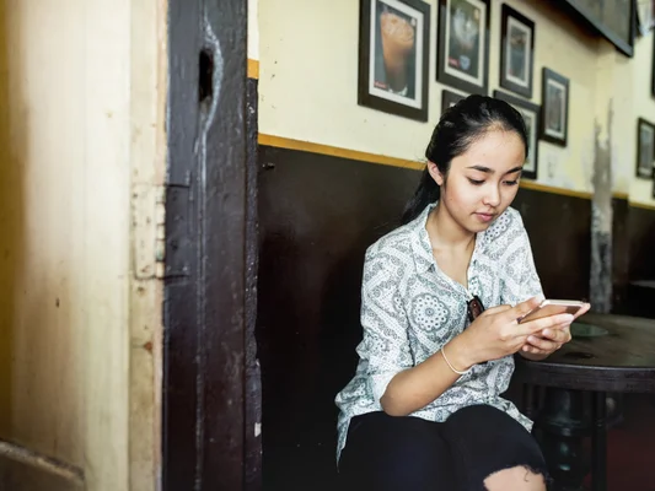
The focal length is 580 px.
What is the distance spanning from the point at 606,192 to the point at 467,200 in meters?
3.05

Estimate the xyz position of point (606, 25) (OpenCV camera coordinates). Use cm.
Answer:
(176, -139, 368)

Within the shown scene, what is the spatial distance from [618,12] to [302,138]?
3.03 metres

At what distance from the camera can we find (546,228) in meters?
3.53

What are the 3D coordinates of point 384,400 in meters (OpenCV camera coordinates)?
(0.13, 0.37, 1.37)

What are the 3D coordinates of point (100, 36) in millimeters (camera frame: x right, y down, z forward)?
(-363, -335, 933)

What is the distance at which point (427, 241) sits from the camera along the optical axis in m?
1.61

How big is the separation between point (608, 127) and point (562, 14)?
933mm

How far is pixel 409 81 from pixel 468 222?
3.44 feet

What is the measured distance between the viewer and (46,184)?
3.47 ft

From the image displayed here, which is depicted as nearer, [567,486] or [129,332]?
[129,332]

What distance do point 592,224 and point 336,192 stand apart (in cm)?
276

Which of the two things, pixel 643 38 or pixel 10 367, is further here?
pixel 643 38

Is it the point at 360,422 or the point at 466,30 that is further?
the point at 466,30

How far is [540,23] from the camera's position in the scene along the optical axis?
3.42 m

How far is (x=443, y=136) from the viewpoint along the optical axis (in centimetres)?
164

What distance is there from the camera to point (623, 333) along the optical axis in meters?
1.99

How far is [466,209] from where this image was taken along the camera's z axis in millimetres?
1562

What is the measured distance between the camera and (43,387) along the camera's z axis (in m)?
1.08

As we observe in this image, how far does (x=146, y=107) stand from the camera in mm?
880

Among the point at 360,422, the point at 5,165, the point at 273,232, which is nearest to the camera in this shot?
the point at 5,165

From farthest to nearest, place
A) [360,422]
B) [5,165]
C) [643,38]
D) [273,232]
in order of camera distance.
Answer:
[643,38] > [273,232] > [360,422] > [5,165]

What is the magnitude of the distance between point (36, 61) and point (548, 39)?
322 cm
